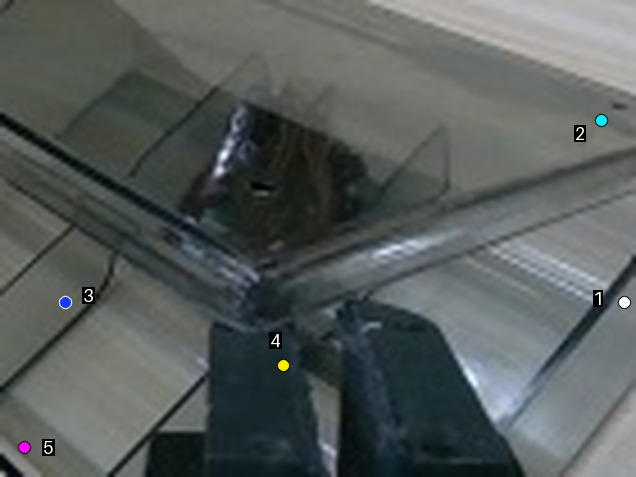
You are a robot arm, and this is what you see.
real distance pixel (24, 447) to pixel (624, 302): 13.7 centimeters
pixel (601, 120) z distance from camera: 18.8 centimeters
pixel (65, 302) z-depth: 25.1 centimeters
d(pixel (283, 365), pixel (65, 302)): 17.5 centimeters
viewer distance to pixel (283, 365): 8.8 centimeters
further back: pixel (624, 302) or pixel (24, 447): pixel (24, 447)
